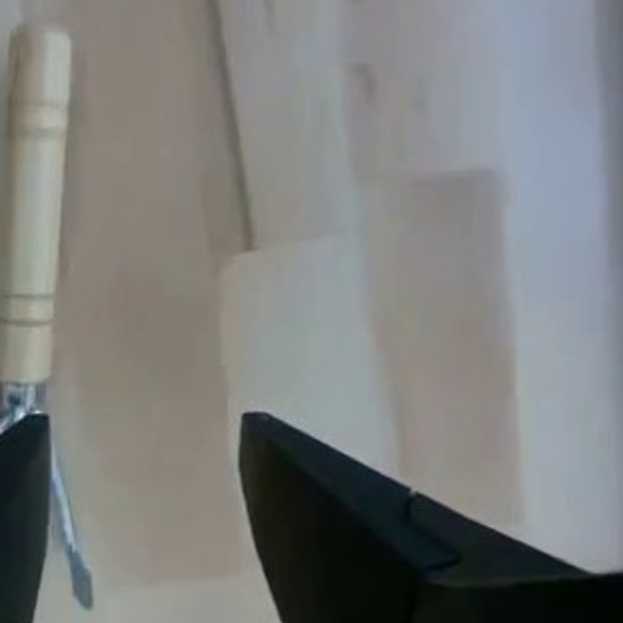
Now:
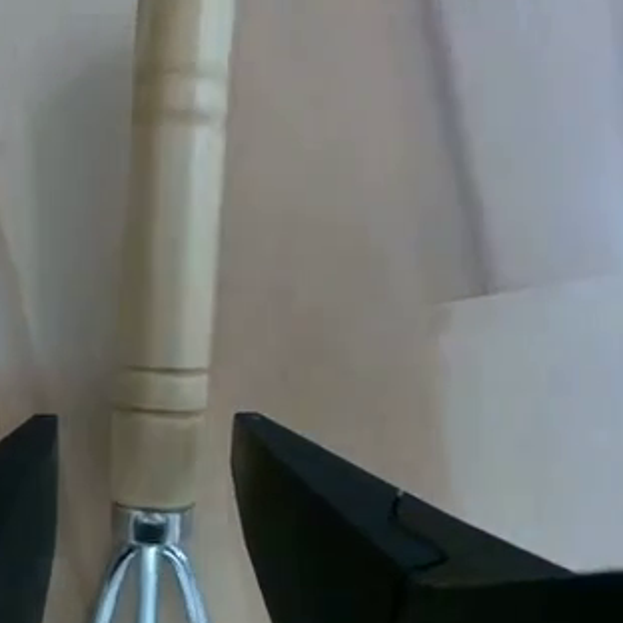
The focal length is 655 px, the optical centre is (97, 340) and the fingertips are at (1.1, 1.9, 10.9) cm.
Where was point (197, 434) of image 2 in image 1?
[47, 337]
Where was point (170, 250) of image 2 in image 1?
[27, 223]
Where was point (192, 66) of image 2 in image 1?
[41, 100]
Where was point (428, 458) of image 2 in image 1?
[212, 367]
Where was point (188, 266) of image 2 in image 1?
[40, 234]
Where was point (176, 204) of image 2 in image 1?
[31, 191]
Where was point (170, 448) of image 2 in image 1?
[30, 346]
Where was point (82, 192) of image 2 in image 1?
out of view
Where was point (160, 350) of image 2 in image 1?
[23, 284]
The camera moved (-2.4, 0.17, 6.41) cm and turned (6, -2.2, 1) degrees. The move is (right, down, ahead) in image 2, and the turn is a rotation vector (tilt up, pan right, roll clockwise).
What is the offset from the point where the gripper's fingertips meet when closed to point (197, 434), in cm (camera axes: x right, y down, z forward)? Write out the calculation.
Same point in image 1: (47, 337)
Lens distortion: small
Without the rotation = (47, 337) rotated by (-6, 2.2, -1) degrees = (73, 406)
Parallax in x = 73 − 197 = -124 px
Pixels from centre = 73 − 97 = -24 px
Depth = (focal length × move right − pixels from centre × move ahead) ÷ parallax = (655 × (-2.4) − (-24) × 6.41) ÷ (-124) = (-1572 − (-153.84)) ÷ (-124) = -1418.16 ÷ (-124) = 11.4 cm
Right of the camera = (x − centre x) × depth ÷ focal length = (197 − 97) × 11.4 ÷ 655 = 1.7 cm
Down from the camera = (y − centre y) × depth ÷ focal length = (434 − 340) × 11.4 ÷ 655 = 1.6 cm
Offset = (right, down, depth) − fingertips = (1.7, 1.6, 11.4) − (1.1, 1.9, 10.9) = (0.6, -0.3, 0.5) cm
Would the fingertips close on that exact spot? maybe
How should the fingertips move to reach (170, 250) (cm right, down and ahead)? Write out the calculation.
Same point in image 1: (27, 223)
Lens distortion: small
Without the rotation = (27, 223) rotated by (-6, 2.2, -1) degrees = (52, 294)
Parallax in x = 52 − 170 = -118 px
Pixels from centre = 52 − 97 = -45 px
Depth = (focal length × move right − pixels from centre × move ahead) ÷ parallax = (655 × (-2.4) − (-45) × 6.41) ÷ (-118) = (-1572 − (-288.45)) ÷ (-118) = -1283.55 ÷ (-118) = 10.9 cm
Right of the camera = (x − centre x) × depth ÷ focal length = (170 − 97) × 10.9 ÷ 655 = 1.2 cm
Down from the camera = (y − centre y) × depth ÷ focal length = (250 − 340) × 10.9 ÷ 655 = -1.5 cm
Offset = (right, down, depth) − fingertips = (1.2, -1.5, 10.9) − (1.1, 1.9, 10.9) = (0.1, -3.4, 0.0) cm
Would the fingertips close on that exact spot? no
